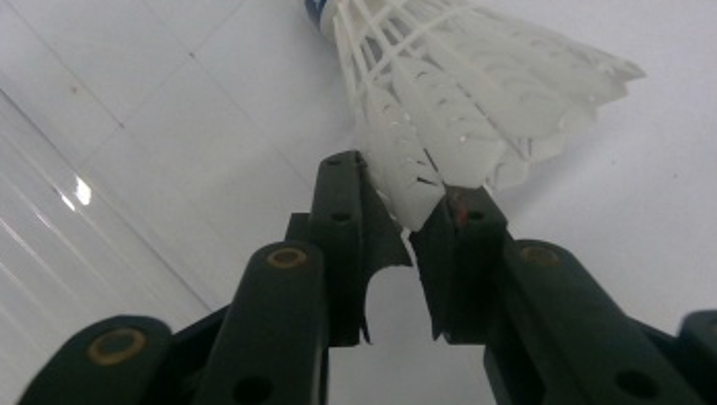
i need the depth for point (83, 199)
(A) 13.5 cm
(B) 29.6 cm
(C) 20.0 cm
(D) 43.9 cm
(A)
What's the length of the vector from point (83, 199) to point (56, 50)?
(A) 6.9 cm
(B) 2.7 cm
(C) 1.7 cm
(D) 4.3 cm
(D)
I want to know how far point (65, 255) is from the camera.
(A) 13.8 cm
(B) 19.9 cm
(A)
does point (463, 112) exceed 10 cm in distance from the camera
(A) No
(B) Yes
(A)
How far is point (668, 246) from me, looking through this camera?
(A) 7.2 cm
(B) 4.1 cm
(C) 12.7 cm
(C)
